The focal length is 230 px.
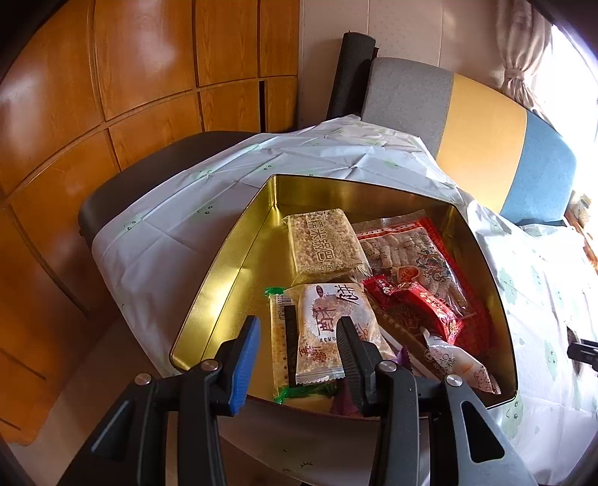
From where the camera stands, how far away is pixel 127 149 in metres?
0.518

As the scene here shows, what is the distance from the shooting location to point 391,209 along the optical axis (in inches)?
12.03

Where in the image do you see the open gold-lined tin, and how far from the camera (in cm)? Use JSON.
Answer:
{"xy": [232, 262], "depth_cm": 23.2}

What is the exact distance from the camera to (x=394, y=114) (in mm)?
786

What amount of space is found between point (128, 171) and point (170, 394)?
2.273 feet

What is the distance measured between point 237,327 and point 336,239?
141mm

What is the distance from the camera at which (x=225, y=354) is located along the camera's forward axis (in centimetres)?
8.4

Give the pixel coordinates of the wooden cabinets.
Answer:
(112, 94)

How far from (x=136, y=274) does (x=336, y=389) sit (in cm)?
26.8

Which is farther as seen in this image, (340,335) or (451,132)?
(451,132)

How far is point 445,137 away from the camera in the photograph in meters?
0.712

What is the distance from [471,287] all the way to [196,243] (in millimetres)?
342

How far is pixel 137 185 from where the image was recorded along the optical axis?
0.424 metres

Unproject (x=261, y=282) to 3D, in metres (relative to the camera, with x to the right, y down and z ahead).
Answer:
(-0.038, 0.023, 0.243)

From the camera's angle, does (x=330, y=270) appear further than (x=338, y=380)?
Yes

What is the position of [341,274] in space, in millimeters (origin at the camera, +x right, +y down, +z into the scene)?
(45, 14, 233)

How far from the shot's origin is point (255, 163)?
0.451m

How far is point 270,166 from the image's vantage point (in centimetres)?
43.8

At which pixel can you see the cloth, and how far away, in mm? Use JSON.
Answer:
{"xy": [157, 232], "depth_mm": 301}

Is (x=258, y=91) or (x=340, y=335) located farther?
(x=258, y=91)
